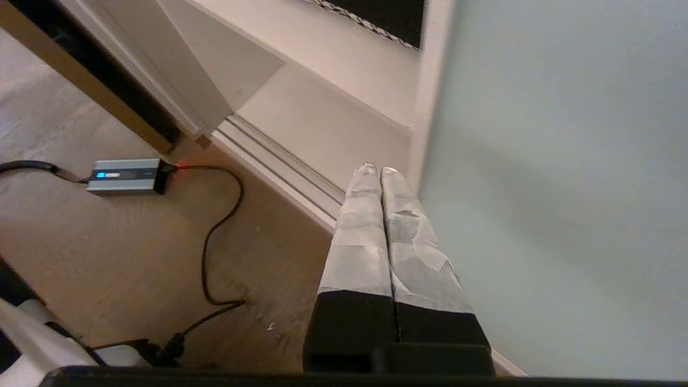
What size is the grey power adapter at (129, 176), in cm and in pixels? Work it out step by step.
Physical size ≈ 23.2 cm
Edges: (89, 178), (168, 175)
Size in pixels = √((168 - 89)² + (178 - 175)²) = 79 px
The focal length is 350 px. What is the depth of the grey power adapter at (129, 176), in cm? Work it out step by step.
Depth = focal length · physical size / size in pixels = 350 · 23.2 / 79 = 102.8 cm
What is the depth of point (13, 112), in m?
1.216
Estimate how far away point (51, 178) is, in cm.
110.5
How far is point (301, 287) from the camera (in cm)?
90.9
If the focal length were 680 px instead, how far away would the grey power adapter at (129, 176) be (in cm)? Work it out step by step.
Depth = focal length · physical size / size in pixels = 680 · 23.2 / 79 = 199.7 cm
